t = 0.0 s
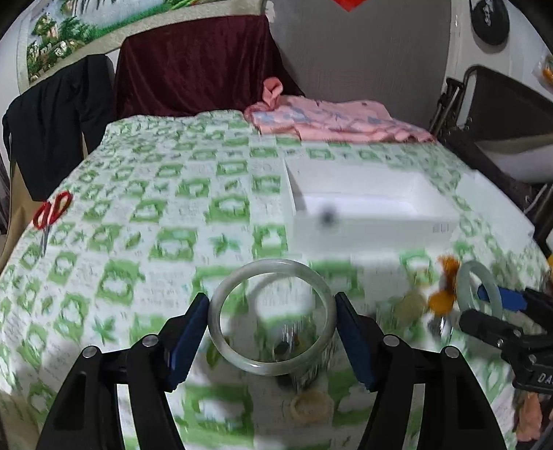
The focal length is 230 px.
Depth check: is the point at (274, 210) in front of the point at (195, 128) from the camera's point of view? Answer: yep
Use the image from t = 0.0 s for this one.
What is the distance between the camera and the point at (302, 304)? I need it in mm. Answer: Close to 159 mm.
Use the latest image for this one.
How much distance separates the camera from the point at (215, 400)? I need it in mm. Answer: 102 mm, roughly.
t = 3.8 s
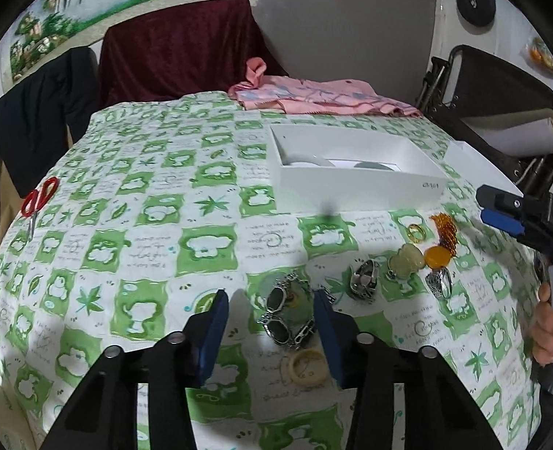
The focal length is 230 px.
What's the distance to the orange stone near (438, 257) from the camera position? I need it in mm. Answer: Its depth is about 155 mm.
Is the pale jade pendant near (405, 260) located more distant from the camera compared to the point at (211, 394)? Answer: yep
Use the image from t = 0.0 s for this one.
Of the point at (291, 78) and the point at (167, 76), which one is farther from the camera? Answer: Looks like the point at (291, 78).
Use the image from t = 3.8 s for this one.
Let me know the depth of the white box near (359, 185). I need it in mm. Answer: Estimated at 179 mm.
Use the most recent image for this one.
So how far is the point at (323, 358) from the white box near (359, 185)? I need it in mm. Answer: I'd say 135 mm.
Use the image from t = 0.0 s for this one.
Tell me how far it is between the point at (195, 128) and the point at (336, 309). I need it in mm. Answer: I'd say 456 mm.
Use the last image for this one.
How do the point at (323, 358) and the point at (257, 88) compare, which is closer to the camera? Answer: The point at (323, 358) is closer to the camera.
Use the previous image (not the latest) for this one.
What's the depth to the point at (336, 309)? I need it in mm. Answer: 113 mm or so.
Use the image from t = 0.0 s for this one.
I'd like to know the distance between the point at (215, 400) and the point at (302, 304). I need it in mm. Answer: roughly 93 mm
